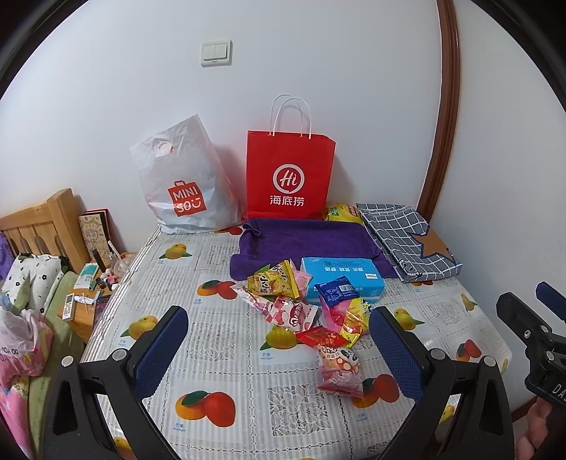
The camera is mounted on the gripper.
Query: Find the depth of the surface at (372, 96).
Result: 523 millimetres.
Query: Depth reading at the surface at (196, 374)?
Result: 261 millimetres.
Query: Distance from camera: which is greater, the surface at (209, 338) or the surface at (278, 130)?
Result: The surface at (278, 130).
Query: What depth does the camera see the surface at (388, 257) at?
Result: 514 millimetres.
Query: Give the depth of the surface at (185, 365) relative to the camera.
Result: 268 millimetres.
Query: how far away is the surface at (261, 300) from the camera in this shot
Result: 373 millimetres.
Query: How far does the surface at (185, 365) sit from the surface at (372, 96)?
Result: 828 millimetres.
